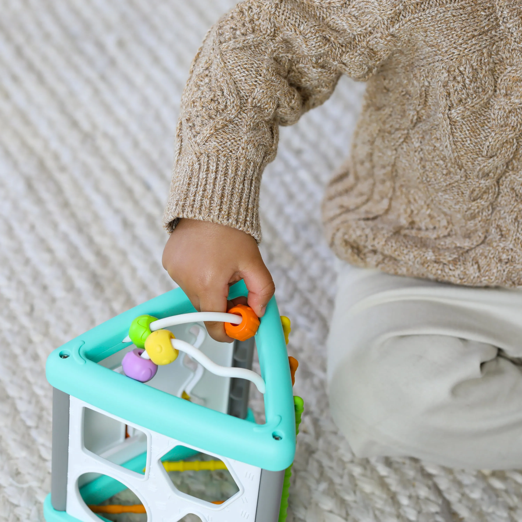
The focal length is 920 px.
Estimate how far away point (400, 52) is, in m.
0.77
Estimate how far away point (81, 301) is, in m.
0.97
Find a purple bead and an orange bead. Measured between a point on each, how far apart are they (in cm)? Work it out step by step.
Purple bead: at (138, 366), depth ≈ 68.1 cm
Orange bead: at (244, 324), depth ≈ 69.8 cm
Offset across the image ≈ 8.4 cm
Depth offset = 69.8 − 68.1 = 1.7 cm
Distance = √(offset across the image² + depth offset²) = √(8.4² + 1.7²) = 8.6 cm
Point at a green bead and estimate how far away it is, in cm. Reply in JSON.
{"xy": [140, 330], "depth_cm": 68.3}
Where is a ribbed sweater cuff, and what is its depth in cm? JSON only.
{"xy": [215, 192], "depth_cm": 72.3}
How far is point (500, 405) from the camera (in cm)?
80.1
